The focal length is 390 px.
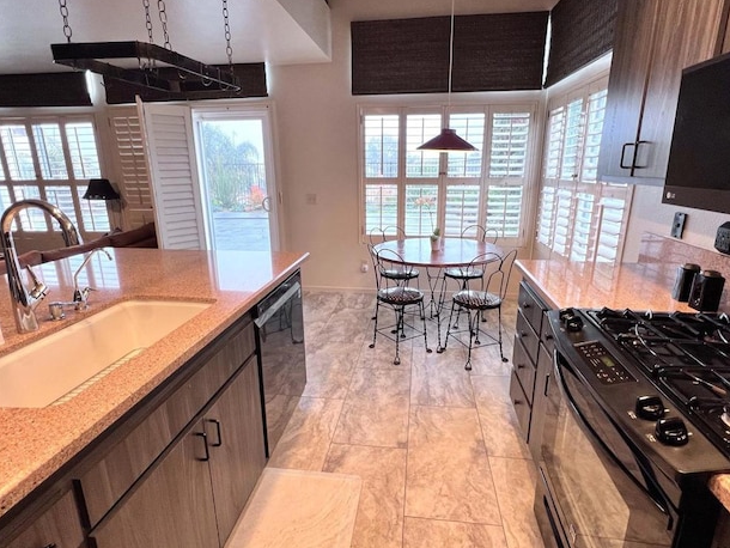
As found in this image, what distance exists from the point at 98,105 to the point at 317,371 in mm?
4448

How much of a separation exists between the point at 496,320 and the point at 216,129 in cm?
378

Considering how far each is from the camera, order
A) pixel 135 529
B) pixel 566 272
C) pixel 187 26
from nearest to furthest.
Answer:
pixel 135 529 → pixel 566 272 → pixel 187 26

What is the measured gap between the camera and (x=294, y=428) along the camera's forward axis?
234 centimetres

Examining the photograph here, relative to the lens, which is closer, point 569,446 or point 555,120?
point 569,446

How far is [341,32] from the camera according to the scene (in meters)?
3.99

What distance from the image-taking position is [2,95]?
486 centimetres

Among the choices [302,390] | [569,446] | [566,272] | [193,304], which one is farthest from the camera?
[302,390]

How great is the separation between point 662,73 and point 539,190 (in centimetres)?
272

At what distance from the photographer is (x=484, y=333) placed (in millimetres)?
3597

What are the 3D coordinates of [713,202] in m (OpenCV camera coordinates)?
(1.04, -0.21, 1.17)

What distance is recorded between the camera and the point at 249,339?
173cm

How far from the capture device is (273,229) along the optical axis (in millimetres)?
4626

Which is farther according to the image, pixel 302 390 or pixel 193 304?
pixel 302 390

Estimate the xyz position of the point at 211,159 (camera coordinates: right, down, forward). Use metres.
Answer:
(-1.83, -1.36, 4.69)

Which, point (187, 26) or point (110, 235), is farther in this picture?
point (110, 235)

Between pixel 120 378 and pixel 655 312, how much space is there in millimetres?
1782

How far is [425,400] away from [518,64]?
3278mm

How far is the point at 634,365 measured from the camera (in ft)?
3.56

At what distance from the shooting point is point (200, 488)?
1.34 metres

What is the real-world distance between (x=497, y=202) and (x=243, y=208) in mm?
2937

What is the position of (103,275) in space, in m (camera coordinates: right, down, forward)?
(-1.31, 0.01, 1.99)

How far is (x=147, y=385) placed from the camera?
40.1 inches
